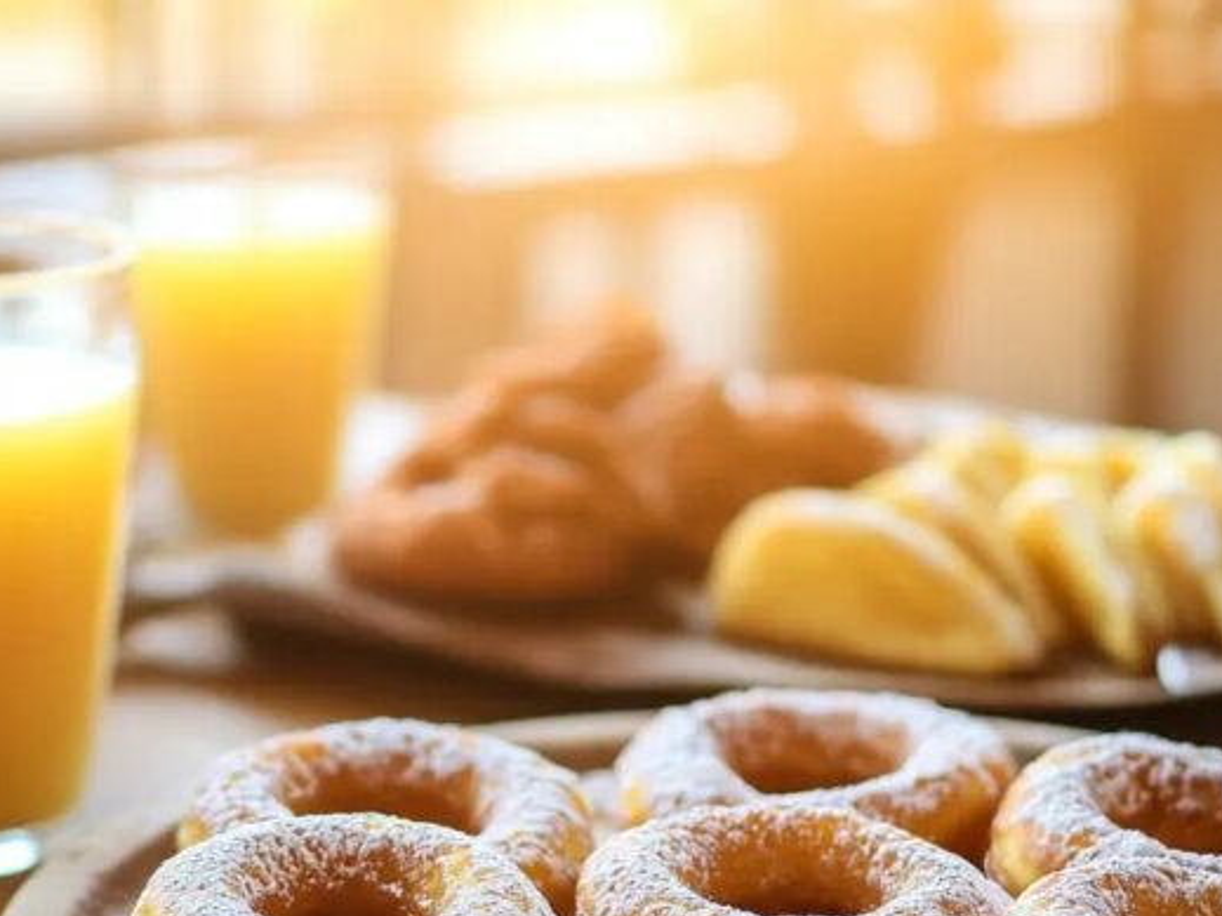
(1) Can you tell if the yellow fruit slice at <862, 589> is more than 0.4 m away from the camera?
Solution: Yes.
